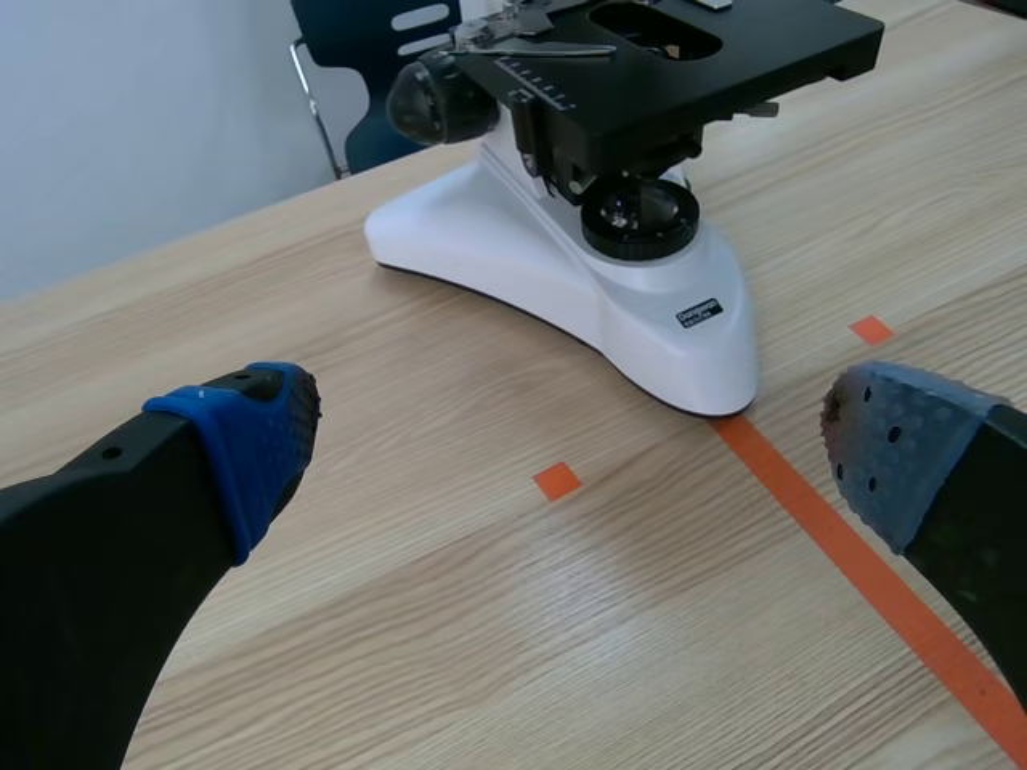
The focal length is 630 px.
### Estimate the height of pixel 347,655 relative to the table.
About 0.0 cm

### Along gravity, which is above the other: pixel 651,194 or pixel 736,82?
Pixel 736,82

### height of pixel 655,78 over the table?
About 17.7 cm

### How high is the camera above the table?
About 28.9 cm

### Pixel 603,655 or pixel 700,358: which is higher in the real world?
Pixel 700,358

